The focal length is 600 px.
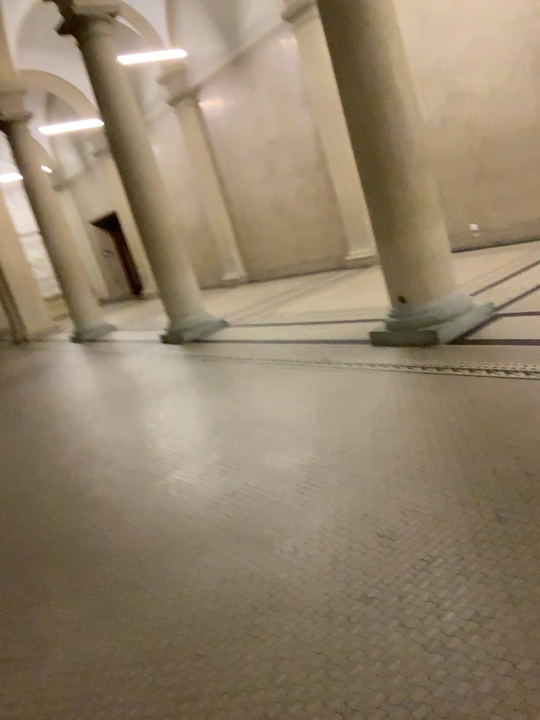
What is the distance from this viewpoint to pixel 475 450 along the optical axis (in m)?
2.67

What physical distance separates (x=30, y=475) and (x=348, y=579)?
8.68 feet

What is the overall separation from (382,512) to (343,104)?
10.4 feet

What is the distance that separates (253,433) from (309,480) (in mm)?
880

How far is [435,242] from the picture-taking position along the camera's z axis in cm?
470

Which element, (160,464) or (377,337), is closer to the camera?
(160,464)

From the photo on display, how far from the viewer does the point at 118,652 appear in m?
2.00

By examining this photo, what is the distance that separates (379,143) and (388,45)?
69 centimetres

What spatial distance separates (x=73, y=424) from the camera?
15.9 feet

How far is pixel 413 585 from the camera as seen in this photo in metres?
1.92

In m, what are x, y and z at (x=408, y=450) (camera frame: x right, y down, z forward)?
(0.66, 0.47, 2.86)

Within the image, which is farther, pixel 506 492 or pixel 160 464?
pixel 160 464

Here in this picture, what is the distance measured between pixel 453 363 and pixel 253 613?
2.41 meters

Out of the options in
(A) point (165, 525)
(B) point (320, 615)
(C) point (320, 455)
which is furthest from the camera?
(C) point (320, 455)

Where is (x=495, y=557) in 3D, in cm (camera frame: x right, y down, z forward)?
(73, 66, 194)

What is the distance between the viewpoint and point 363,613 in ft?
6.10

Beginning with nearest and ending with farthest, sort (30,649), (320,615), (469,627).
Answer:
(469,627)
(320,615)
(30,649)

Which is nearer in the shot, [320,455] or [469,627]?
[469,627]

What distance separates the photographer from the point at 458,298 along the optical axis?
487cm

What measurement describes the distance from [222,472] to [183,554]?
76cm

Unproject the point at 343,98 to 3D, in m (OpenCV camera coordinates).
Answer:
(0.54, -1.85, 4.37)

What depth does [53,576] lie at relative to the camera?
2.60 meters

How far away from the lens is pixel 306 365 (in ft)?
15.6
